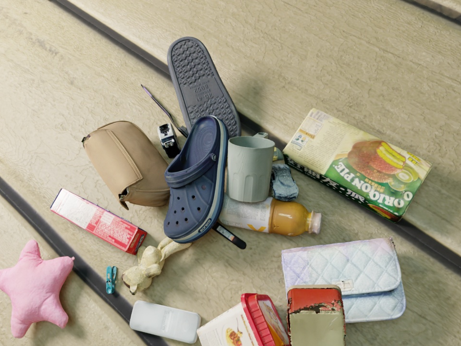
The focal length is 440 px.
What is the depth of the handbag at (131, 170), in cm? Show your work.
Edges: (103, 125), (161, 206)
True span parallel to the image plane ≈ 20.3 cm
Apparent span = √((161 - 103)² + (206 - 125)²) = 100 px
Distance from the camera = focal length · true span / apparent span = 440 · 20.3 / 100 = 89.3 cm
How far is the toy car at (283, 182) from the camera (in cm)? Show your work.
Edges: (284, 163), (284, 201)
True span parallel to the image plane ≈ 7.1 cm
Apparent span = 201 - 163 = 38 px
Distance from the camera = focal length · true span / apparent span = 440 · 7.1 / 38 = 82.2 cm
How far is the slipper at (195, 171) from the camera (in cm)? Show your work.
Edges: (200, 117), (190, 242)
True span parallel to the image plane ≈ 23.3 cm
Apparent span = √((200 - 190)² + (242 - 117)²) = 125 px
Distance from the camera = focal length · true span / apparent span = 440 · 23.3 / 125 = 82.0 cm
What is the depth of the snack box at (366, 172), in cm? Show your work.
Edges: (295, 131), (414, 194)
True span parallel to the image plane ≈ 25.2 cm
Apparent span = √((414 - 295)² + (194 - 131)²) = 135 px
Distance from the camera = focal length · true span / apparent span = 440 · 25.2 / 135 = 82.1 cm
